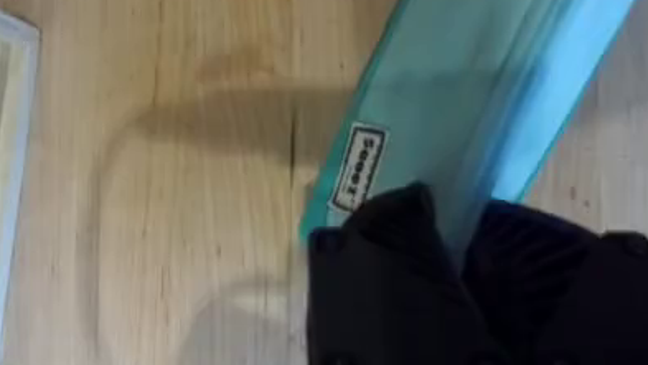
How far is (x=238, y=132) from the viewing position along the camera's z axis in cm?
28.0

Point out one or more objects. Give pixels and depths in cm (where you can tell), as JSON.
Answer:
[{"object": "small label", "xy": [360, 167]}, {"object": "bag", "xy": [516, 18], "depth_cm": 19.5}]

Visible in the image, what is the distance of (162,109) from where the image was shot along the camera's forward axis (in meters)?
0.281

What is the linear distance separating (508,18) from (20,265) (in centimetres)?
24.2

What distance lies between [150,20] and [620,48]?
0.709 ft

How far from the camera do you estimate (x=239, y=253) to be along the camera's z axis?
27.9cm

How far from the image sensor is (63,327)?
28.2 centimetres

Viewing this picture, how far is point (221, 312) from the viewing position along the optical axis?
279mm

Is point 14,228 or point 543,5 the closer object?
point 543,5

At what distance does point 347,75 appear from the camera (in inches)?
10.94

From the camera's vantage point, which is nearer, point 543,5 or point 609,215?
point 543,5

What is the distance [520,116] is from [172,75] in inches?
6.41

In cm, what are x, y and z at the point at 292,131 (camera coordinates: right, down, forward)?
(-1.5, -2.4, 27.9)

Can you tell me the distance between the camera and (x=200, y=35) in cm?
28.1

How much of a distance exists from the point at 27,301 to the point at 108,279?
41 mm

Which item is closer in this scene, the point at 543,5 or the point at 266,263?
the point at 543,5

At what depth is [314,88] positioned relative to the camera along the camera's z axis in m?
0.279

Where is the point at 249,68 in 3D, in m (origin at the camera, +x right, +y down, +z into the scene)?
(-0.035, -0.053, 0.280)
